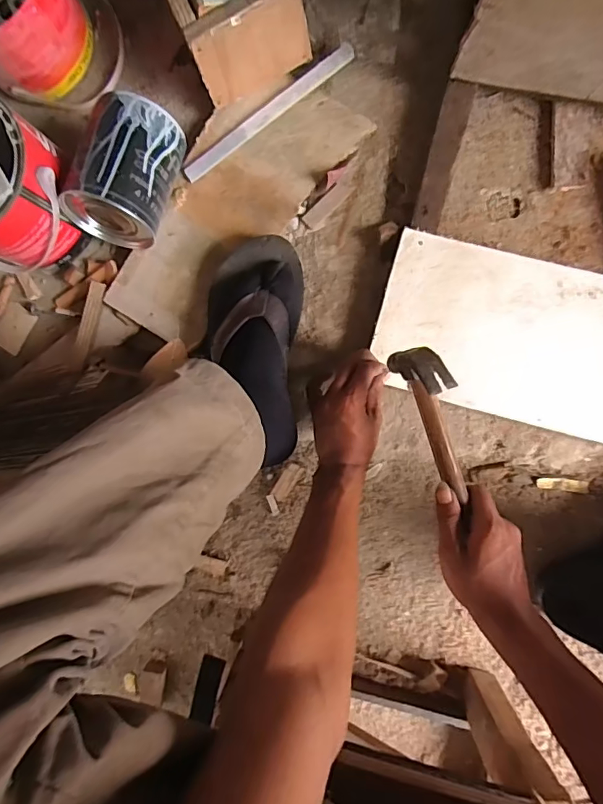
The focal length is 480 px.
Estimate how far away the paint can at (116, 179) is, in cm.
54.1
